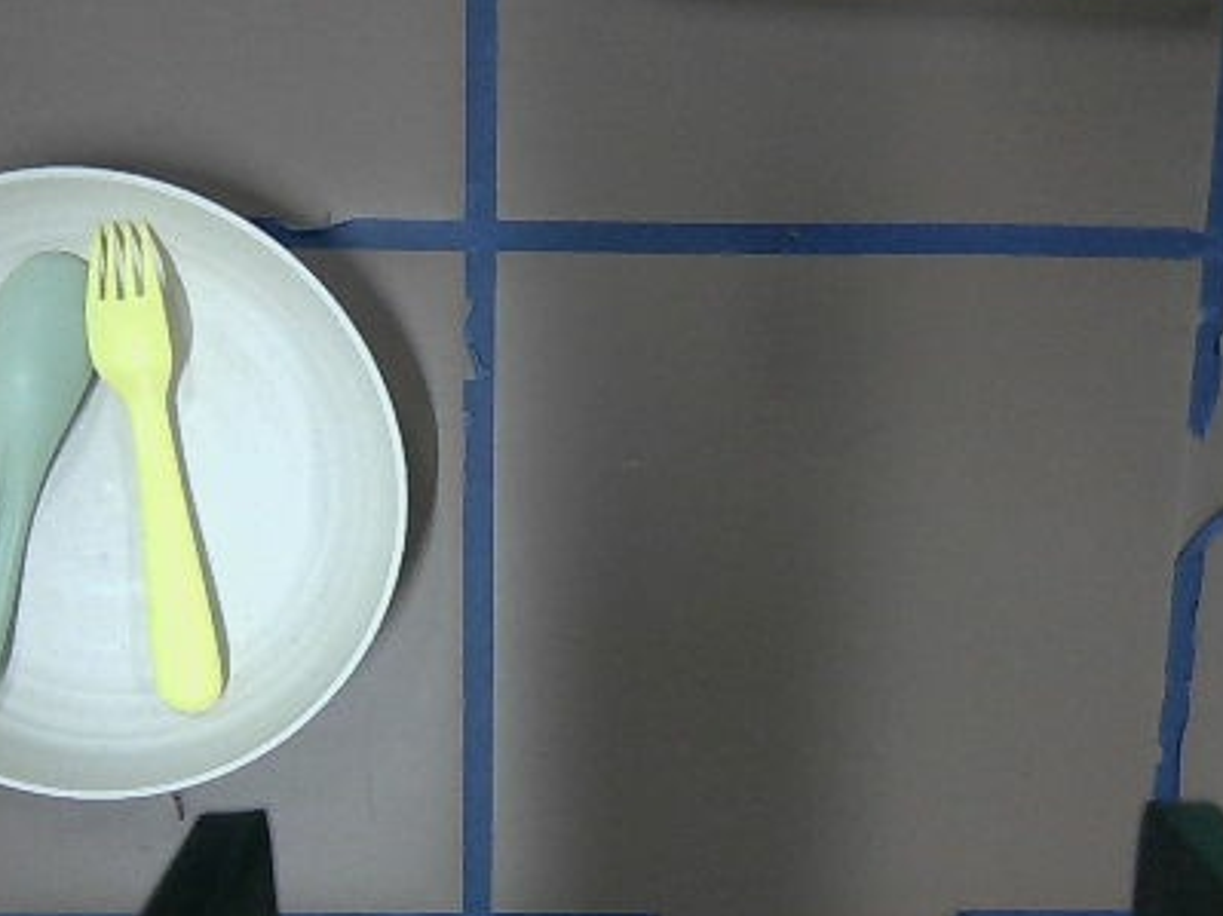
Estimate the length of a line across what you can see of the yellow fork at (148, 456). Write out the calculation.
Physical span: about 15.7 cm
Endpoints: (114, 225), (186, 710)
Apparent span = sqrt((186 - 114)^2 + (710 - 225)^2) = 490 px
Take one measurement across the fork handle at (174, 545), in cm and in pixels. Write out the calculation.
Physical span: about 10.3 cm
Endpoints: (158, 400), (193, 713)
Apparent span = sqrt((193 - 158)^2 + (713 - 400)^2) = 315 px
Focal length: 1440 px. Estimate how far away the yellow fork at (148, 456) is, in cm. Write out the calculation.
Depth = focal length * physical span / apparent span = 1440 * 15.7 / 490 = 46.1 cm
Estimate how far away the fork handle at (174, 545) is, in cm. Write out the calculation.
Depth = focal length * physical span / apparent span = 1440 * 10.3 / 315 = 47.1 cm
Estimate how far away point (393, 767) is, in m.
0.491
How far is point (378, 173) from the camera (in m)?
0.455
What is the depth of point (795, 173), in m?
0.457
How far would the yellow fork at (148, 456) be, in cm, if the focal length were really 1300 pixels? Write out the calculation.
Depth = focal length * physical span / apparent span = 1300 * 15.7 / 490 = 41.7 cm
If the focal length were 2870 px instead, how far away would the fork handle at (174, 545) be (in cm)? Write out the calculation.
Depth = focal length * physical span / apparent span = 2870 * 10.3 / 315 = 93.8 cm
